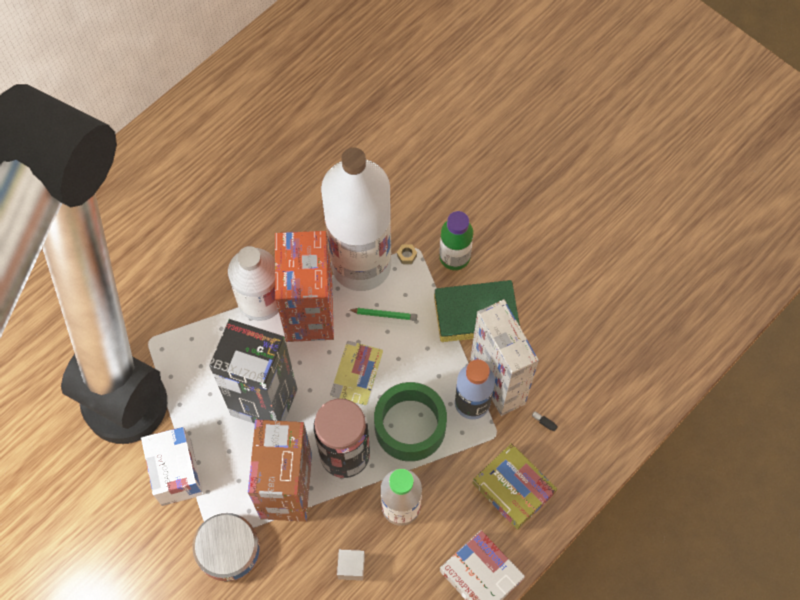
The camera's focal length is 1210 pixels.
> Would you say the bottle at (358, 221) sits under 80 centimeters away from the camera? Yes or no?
no
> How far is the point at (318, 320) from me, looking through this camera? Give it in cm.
166
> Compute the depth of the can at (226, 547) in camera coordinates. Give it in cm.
158
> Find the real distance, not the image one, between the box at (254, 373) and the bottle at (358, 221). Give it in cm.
24
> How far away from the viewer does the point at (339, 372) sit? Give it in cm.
171
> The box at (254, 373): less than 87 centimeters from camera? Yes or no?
no
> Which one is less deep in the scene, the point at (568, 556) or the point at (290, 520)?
point at (290, 520)
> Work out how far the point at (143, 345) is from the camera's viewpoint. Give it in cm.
173
